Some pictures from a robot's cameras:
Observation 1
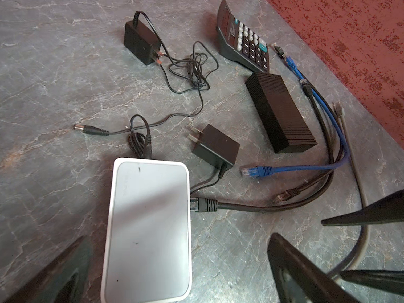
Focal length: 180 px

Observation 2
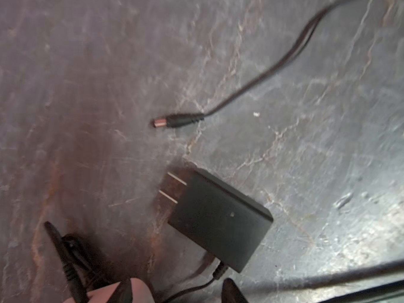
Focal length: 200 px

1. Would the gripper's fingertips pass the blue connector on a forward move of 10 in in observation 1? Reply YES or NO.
YES
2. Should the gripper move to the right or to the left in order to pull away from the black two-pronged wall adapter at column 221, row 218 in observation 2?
Left
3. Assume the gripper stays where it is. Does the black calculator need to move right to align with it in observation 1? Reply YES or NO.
NO
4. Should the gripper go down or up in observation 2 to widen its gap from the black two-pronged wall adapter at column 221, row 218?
Down
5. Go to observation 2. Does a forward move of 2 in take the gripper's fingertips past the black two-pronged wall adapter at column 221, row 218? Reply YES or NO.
YES
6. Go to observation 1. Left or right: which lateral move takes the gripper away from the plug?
Left
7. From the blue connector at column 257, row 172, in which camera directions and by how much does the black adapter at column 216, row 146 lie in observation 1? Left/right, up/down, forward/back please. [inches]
Left 2.4 in, up 1.3 in, back 0.9 in
